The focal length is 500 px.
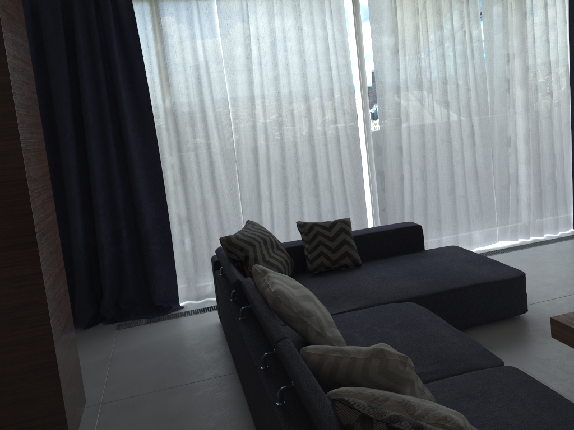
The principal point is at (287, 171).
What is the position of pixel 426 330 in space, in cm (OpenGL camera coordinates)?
(69, -79, -244)

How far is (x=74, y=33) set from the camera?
12.1 ft

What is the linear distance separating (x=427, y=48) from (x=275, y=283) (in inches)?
118

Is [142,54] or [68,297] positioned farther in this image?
[142,54]

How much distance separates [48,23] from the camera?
3.59 metres

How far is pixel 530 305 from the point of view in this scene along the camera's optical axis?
3.34 metres

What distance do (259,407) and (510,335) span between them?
172 centimetres

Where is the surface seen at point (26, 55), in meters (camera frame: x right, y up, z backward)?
(-1.29, 0.57, -2.44)

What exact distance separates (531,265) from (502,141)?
3.97 feet

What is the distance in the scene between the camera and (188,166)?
13.2 feet

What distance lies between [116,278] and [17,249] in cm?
180

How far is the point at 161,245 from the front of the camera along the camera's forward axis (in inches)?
155

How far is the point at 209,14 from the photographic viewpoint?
3955 millimetres

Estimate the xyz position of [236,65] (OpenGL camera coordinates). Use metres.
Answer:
(-0.41, 0.86, -4.06)

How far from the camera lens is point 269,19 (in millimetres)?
4055

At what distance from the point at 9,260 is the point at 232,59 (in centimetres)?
240

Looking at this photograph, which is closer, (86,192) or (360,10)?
(86,192)

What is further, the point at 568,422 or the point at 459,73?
the point at 459,73

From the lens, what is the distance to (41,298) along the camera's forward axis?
2209mm

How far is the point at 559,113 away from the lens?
4.81 metres

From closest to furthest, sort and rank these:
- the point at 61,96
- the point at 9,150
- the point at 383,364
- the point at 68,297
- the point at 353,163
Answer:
the point at 383,364
the point at 9,150
the point at 68,297
the point at 61,96
the point at 353,163

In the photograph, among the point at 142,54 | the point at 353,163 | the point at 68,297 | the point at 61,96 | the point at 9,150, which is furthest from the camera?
the point at 353,163

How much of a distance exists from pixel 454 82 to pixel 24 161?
3.63 meters
